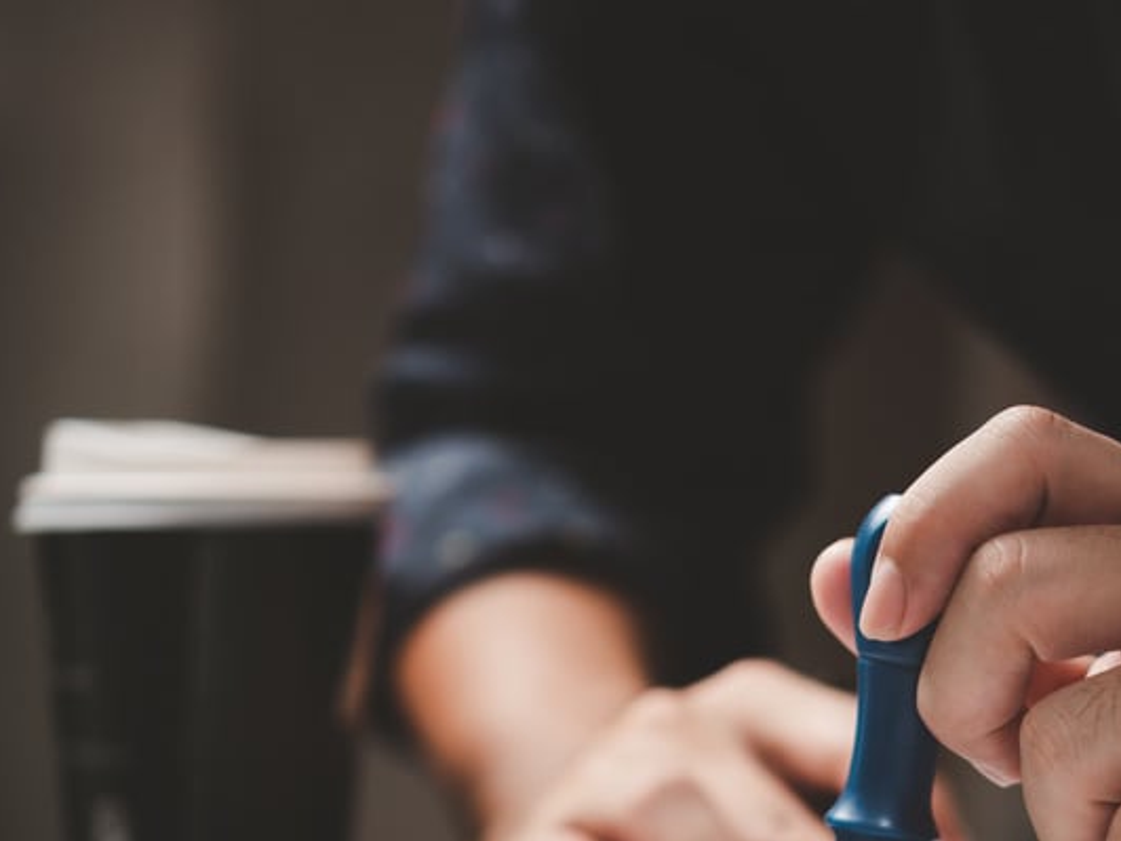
* **the cup lid at <190, 477> depth (from camera):** 33.2 inches
* **distance between the paper coffee cup at <203, 677> and the cup lid at <190, 477>:** 1.9 inches
* **point <704, 95>–point <542, 207> distance:** 2.6 inches
* **line length point <664, 462> to point <102, 527>:** 11.4 inches
* **distance from camera to the paper coffee cup at <203, 677>:** 33.5 inches
* **closer one (point <542, 207>, point <102, 527>):** point <102, 527>
